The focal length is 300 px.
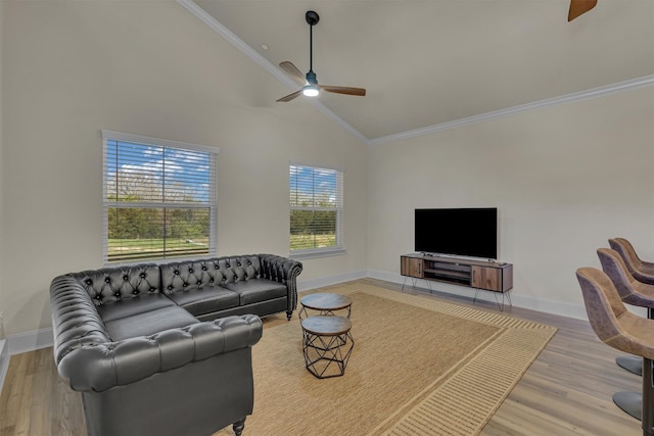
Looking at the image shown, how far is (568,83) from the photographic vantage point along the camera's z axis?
3.97m

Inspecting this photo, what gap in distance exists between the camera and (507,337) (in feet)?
11.5

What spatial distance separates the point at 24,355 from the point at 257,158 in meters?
3.63

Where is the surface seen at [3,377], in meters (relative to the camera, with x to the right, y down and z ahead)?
(-2.78, 1.37, 2.61)

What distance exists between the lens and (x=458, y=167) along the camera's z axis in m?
5.40

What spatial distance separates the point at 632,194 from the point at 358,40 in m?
4.01

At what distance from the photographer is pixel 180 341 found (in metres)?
1.58

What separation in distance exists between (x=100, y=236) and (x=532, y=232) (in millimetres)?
5888

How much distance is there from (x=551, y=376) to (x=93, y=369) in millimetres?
3358

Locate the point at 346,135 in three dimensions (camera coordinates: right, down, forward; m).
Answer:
(0.42, -1.75, 6.45)

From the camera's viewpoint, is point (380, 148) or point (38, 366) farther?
point (380, 148)

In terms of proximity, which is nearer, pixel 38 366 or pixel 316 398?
pixel 316 398

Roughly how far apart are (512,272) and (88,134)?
607 centimetres

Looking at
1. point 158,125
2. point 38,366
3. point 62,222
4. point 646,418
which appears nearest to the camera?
point 646,418

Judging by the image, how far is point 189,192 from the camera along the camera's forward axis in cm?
439

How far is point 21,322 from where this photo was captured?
10.5 ft

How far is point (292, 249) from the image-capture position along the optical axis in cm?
562

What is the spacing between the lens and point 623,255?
3.21 m

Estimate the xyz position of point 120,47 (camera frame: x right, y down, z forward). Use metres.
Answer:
(-2.54, -2.09, 3.73)

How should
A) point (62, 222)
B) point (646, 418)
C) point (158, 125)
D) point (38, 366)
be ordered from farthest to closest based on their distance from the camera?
1. point (158, 125)
2. point (62, 222)
3. point (38, 366)
4. point (646, 418)

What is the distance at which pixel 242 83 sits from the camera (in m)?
4.83

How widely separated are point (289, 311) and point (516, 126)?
442 cm
